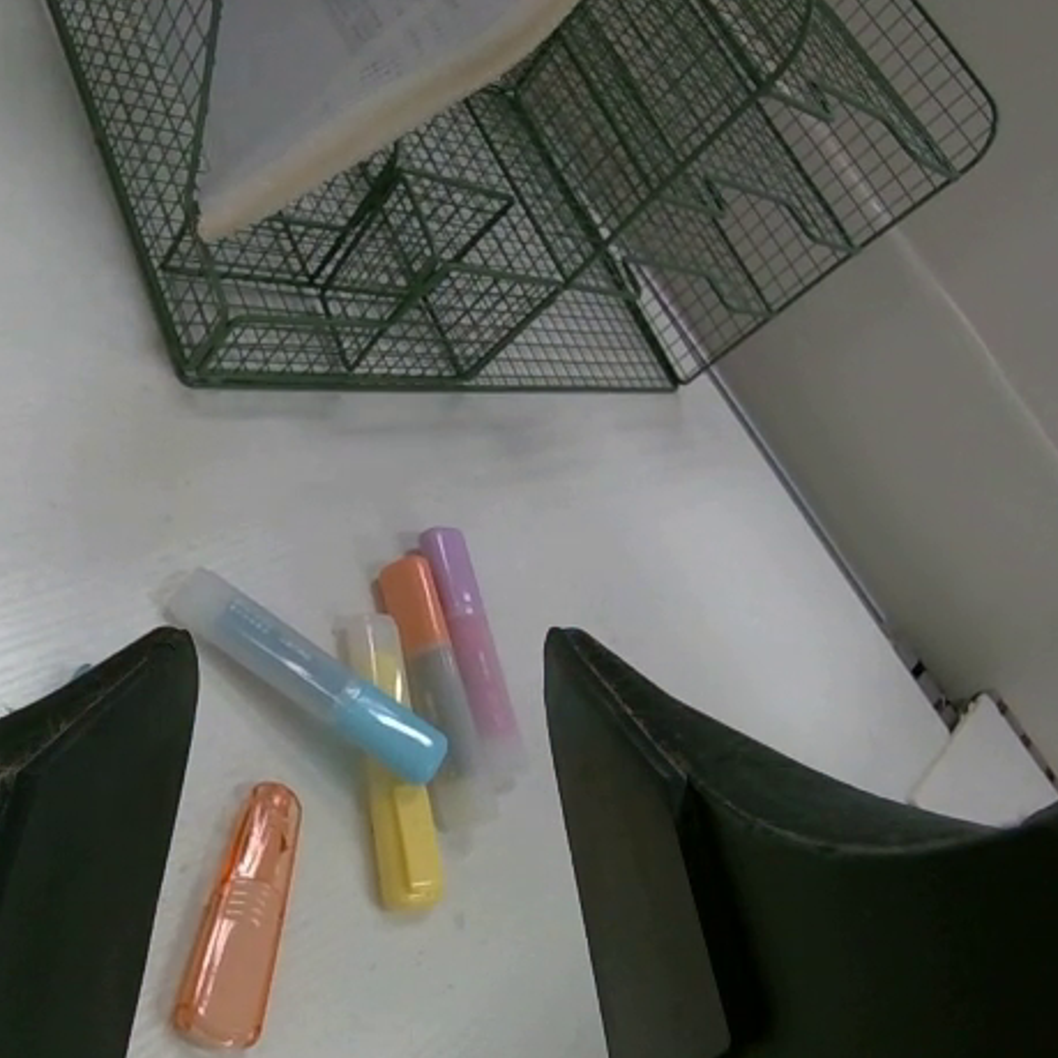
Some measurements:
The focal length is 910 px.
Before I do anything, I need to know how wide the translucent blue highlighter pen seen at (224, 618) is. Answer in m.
approx. 0.02 m
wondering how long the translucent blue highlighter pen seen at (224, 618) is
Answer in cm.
approx. 12 cm
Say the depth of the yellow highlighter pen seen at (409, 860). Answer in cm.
approx. 33 cm
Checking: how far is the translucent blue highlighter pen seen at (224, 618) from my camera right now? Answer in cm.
approx. 34 cm
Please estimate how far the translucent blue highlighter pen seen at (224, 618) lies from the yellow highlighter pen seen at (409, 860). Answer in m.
approx. 0.11 m
